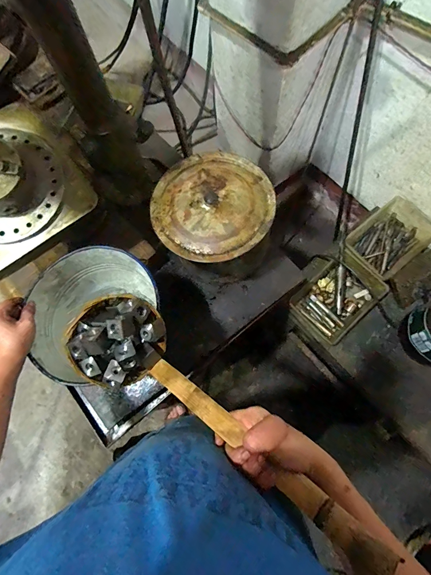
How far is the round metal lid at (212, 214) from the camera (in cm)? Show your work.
Edge pixels: (149, 207), (276, 207)
Physical size ≈ 26.3 cm
Apparent size = 276 - 149 = 127 px
Focal length ≈ 320 px
Depth = focal length * physical size / apparent size = 320 * 26.3 / 127 = 66.3 cm
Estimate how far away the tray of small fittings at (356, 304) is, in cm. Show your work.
Edge pixels: (301, 328), (365, 265)
Physical size ≈ 27.0 cm
Apparent size = sqrt((365 - 301)^2 + (328 - 265)^2) = 90 px
Depth = focal length * physical size / apparent size = 320 * 27.0 / 90 = 96.0 cm
